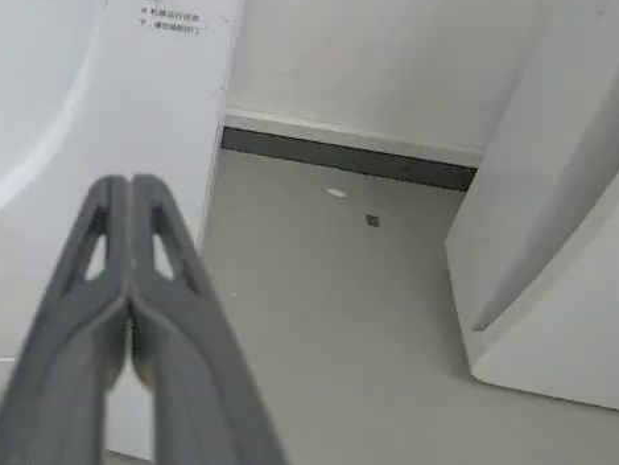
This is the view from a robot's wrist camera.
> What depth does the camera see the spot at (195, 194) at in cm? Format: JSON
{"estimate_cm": 37.4}
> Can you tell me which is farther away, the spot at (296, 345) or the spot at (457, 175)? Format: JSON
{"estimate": "spot at (457, 175)"}
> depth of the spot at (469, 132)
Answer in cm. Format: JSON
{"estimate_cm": 97.2}
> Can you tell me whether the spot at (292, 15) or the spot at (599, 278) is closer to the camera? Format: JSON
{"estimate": "spot at (599, 278)"}
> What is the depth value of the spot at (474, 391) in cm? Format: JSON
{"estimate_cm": 77.9}
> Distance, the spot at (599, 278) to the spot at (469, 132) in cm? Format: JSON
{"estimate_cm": 37.7}
